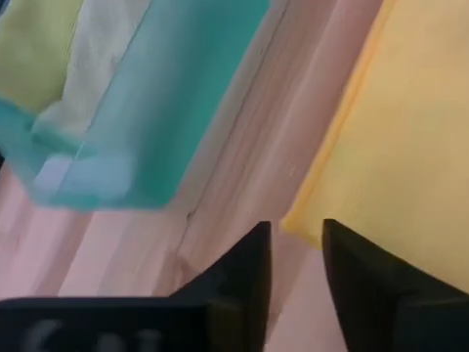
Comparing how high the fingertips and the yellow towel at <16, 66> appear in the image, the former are lower.
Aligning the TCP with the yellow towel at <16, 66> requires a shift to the left.
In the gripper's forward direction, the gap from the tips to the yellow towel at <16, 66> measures 0.157 meters.
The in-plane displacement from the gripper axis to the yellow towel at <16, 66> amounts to 0.201 meters to the left and 0.055 meters up.
